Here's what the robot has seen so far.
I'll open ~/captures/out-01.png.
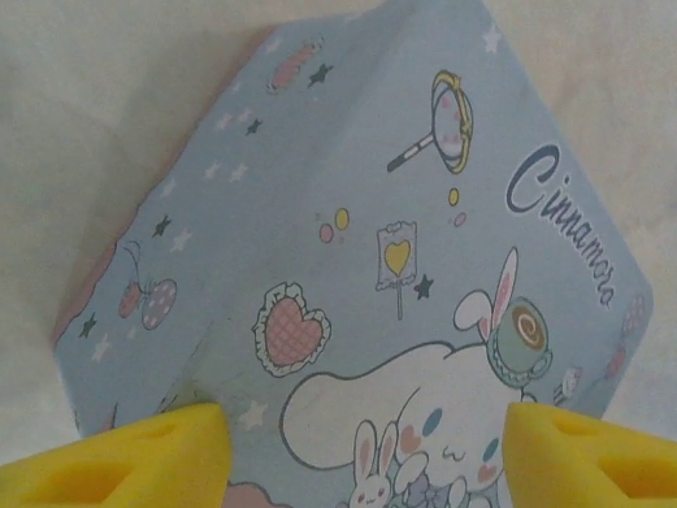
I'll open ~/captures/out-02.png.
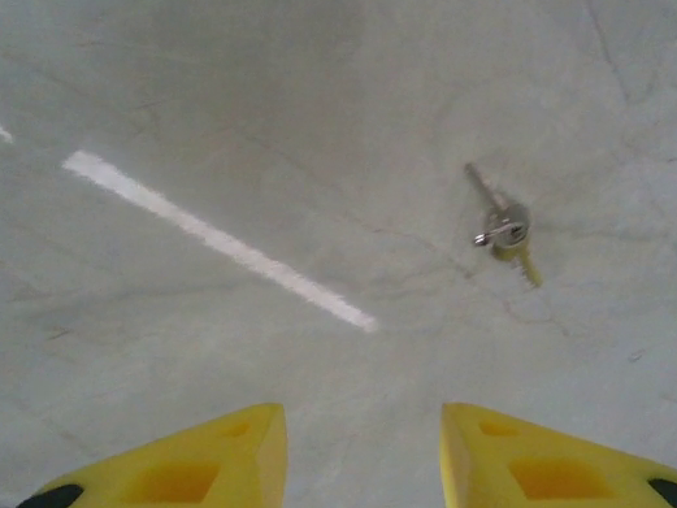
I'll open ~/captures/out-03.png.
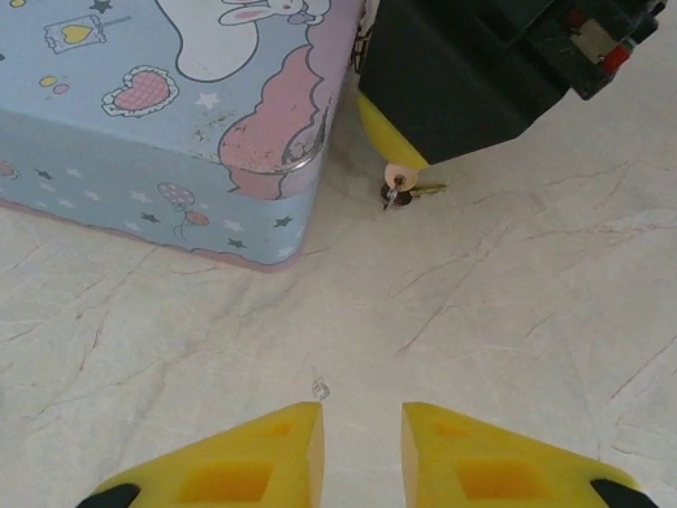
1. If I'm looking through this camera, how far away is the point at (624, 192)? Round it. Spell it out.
twenty-three centimetres
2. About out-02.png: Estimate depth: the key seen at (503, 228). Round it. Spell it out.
fifteen centimetres
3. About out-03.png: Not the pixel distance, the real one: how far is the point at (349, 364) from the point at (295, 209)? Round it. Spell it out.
six centimetres
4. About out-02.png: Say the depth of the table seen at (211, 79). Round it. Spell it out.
twelve centimetres
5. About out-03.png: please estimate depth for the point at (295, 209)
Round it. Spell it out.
sixteen centimetres
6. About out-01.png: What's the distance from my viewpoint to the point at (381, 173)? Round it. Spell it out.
ten centimetres
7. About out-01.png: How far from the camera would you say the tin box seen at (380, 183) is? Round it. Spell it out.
ten centimetres
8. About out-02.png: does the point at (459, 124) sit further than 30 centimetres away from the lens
no
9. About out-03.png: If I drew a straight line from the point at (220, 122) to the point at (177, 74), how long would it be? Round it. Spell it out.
two centimetres
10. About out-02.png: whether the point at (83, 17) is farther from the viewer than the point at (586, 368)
no
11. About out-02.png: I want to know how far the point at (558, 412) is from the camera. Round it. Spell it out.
twenty centimetres
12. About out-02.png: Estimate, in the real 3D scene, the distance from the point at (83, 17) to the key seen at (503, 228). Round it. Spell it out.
twelve centimetres
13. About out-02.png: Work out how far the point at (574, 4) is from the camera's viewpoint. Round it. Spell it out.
twelve centimetres
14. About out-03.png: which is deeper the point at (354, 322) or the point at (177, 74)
the point at (354, 322)
